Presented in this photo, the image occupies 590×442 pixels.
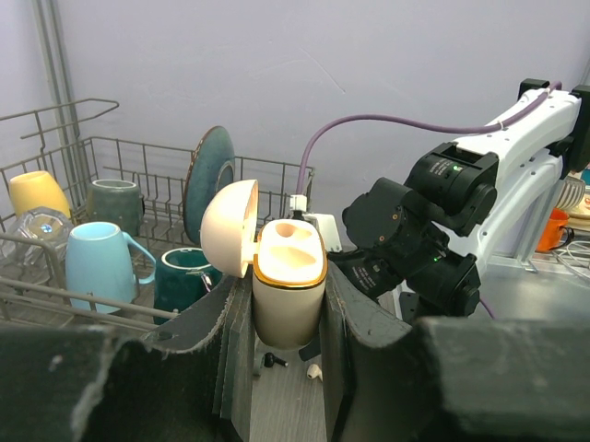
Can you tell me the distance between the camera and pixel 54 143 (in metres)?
0.742

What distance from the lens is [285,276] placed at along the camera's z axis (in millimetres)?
105

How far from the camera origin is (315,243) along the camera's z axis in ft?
0.398

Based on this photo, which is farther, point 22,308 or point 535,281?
point 535,281

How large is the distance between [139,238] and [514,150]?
0.640 meters

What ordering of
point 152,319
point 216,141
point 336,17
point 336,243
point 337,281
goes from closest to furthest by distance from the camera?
point 337,281
point 336,243
point 152,319
point 216,141
point 336,17

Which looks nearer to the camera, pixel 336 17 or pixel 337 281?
pixel 337 281

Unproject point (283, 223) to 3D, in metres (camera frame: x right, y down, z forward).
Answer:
(-0.004, 0.000, 0.130)

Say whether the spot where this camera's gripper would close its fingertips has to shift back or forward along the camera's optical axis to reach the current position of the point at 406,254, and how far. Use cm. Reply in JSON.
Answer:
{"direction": "forward", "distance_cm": 19.8}

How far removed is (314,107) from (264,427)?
0.554 meters

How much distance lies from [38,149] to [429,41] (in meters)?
0.766

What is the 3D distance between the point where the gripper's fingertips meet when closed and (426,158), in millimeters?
283

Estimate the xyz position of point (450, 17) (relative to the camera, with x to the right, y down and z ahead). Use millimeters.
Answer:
(265, -355, 616)

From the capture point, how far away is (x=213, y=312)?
3.52 inches

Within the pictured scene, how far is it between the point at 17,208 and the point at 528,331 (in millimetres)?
727

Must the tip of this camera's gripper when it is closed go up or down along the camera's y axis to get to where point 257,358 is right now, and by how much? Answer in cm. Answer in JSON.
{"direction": "down", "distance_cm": 16.2}

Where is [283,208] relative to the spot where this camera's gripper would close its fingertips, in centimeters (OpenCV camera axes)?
(-2.4, -5.0, 63.9)

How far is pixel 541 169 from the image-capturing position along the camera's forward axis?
1.526 feet

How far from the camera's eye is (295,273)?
10.7 cm

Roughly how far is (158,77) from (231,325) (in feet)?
2.514

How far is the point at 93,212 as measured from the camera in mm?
601

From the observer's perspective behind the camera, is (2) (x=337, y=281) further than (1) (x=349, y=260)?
No

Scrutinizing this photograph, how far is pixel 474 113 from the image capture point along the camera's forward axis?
67.5cm

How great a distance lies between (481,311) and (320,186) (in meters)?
0.384

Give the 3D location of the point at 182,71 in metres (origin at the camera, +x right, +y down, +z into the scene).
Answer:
(-0.226, -0.303, 0.716)

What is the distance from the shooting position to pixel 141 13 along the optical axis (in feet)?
2.238

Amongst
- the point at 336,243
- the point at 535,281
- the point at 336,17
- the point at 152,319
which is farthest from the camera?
the point at 535,281
